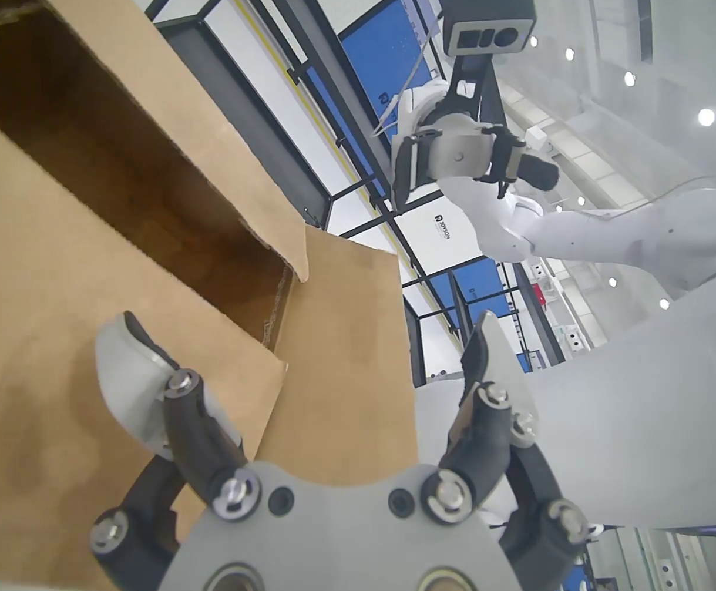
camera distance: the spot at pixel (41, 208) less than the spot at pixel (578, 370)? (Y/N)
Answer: Y
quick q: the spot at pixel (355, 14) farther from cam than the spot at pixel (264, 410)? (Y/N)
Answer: Y
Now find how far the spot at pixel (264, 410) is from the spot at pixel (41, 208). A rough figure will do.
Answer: Around 15 cm
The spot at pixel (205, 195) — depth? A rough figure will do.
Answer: Around 29 cm
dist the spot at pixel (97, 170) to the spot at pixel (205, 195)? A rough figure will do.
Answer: Around 10 cm
